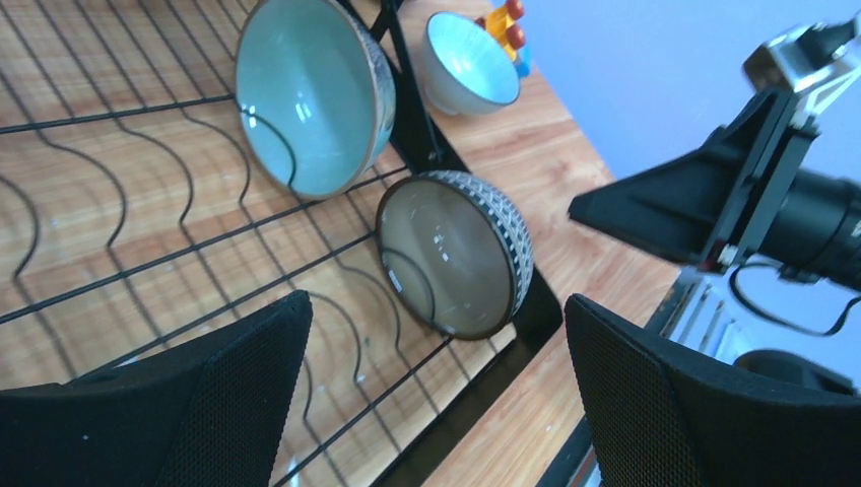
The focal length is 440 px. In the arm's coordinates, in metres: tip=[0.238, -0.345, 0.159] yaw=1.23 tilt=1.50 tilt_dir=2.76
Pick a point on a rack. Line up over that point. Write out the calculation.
Rack: pixel (411, 113)
Going straight down, the gripper lands at: (297, 403)
Offset right in the picture: about 0.022 m
Offset up in the picture: about 0.201 m
Picture right, in the arm's axes = (cos(yaw), sin(yaw)) = (cos(1.23), sin(1.23)) = (0.334, 0.942)
Picture up, in the arm's axes = (-sin(yaw), cos(yaw)) = (-0.942, 0.334)
Move = offset right * picture right + offset up * picture up = 0.022 * (0.334, 0.942) + 0.201 * (-0.942, 0.334) = (-0.182, 0.088) m
Target = tip + move = (0.238, -0.345) + (-0.182, 0.088) = (0.056, -0.257) m
Distance to move = sqrt((-0.182)^2 + 0.088^2) = 0.202 m
Lined up already (within 0.02 m)? 0.202 >= 0.02, so no
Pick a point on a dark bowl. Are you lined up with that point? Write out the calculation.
Dark bowl: pixel (448, 255)
Going straight down, the gripper lands at: (297, 403)
Offset right in the picture: about 0.071 m
Offset up in the picture: about 0.103 m
Picture right, in the arm's axes = (cos(yaw), sin(yaw)) = (cos(1.23), sin(1.23)) = (0.334, 0.942)
Picture up, in the arm's axes = (-sin(yaw), cos(yaw)) = (-0.942, 0.334)
Move = offset right * picture right + offset up * picture up = 0.071 * (0.334, 0.942) + 0.103 * (-0.942, 0.334) = (-0.073, 0.101) m
Target = tip + move = (0.238, -0.345) + (-0.073, 0.101) = (0.165, -0.244) m
Distance to move = sqrt((-0.073)^2 + 0.101^2) = 0.125 m
Lined up (within 0.02 m)? 0.125 >= 0.02, so no
